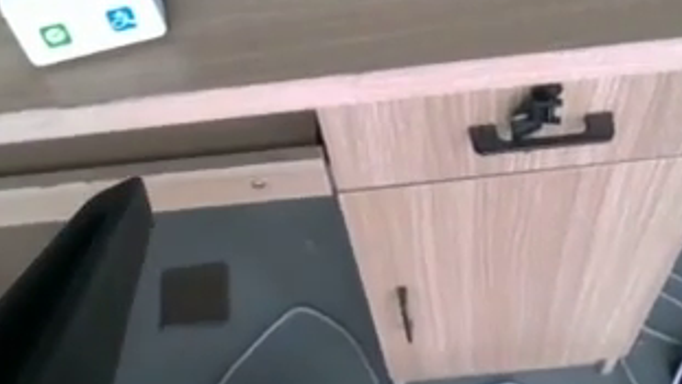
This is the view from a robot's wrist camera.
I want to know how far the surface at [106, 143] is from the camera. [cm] I'd say 57.2 cm.
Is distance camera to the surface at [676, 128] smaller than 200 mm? No.
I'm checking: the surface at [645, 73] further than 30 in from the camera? No.
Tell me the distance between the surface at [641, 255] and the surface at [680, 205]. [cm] About 9.4 cm, straight-line.
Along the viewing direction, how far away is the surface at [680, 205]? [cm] Estimated at 60.9 cm.
